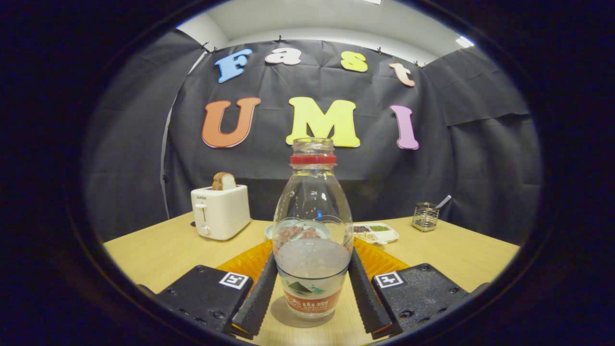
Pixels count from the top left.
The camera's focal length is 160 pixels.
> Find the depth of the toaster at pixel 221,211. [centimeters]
36.4
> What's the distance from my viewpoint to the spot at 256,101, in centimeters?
66.0
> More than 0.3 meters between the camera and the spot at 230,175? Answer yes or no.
yes
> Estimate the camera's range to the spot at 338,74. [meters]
0.711
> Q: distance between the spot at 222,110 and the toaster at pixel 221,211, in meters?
0.611
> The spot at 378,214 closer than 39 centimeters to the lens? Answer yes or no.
no
